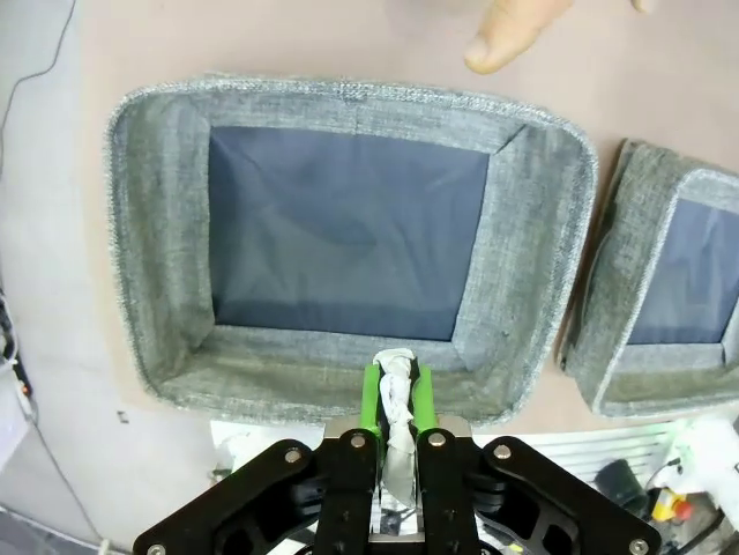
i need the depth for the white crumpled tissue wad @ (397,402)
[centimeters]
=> 13.0 cm
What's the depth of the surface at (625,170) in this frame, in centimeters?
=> 27.5 cm
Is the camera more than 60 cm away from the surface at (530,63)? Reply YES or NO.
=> NO
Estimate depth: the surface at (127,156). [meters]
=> 0.217 m
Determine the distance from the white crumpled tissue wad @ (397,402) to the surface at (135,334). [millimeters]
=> 215 mm
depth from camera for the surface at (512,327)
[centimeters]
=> 32.1 cm
